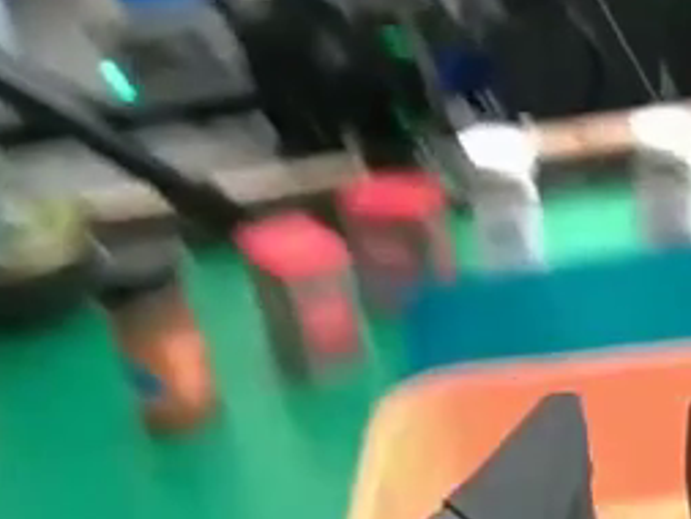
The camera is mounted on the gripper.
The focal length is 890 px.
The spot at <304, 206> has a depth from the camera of 0.81 m.
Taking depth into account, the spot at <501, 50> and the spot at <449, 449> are 1.25 m apart.
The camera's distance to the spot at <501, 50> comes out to 1.53 m.
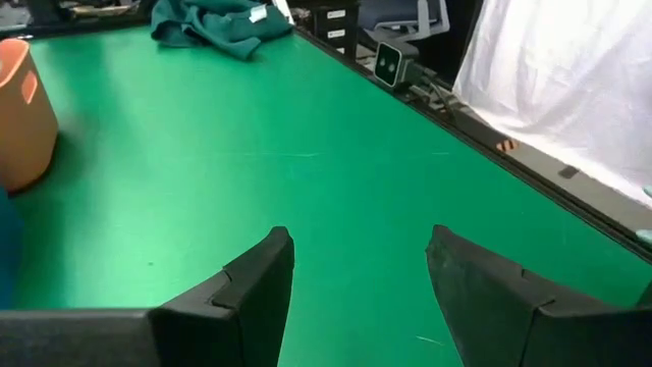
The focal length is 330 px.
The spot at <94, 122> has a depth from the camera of 0.35 m.
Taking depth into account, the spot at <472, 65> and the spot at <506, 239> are 2.77 m apart.
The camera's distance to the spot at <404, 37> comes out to 2.39 m.
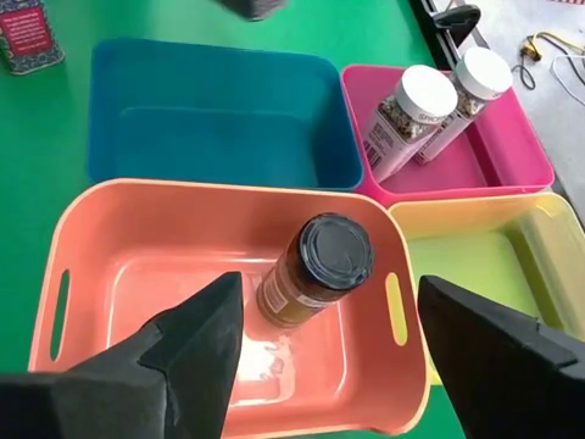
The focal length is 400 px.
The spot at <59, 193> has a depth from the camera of 0.30 m.
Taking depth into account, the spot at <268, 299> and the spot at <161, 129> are 0.18 m apart.
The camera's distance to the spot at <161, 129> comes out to 0.34 m.
